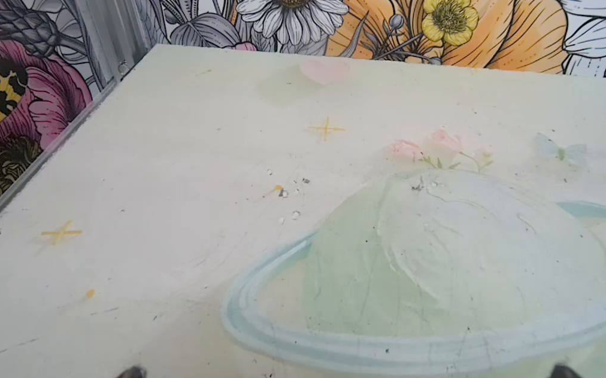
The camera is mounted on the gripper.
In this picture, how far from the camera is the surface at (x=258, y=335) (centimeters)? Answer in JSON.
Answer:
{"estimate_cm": 21.9}
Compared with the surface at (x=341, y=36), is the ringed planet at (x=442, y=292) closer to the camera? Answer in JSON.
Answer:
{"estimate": true}
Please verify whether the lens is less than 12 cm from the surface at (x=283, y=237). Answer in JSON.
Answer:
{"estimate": false}
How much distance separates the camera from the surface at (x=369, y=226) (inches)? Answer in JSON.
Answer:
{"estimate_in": 10.5}
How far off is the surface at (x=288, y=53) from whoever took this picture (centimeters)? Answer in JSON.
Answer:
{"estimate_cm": 46.5}
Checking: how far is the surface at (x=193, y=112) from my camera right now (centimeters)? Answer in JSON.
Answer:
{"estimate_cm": 36.6}
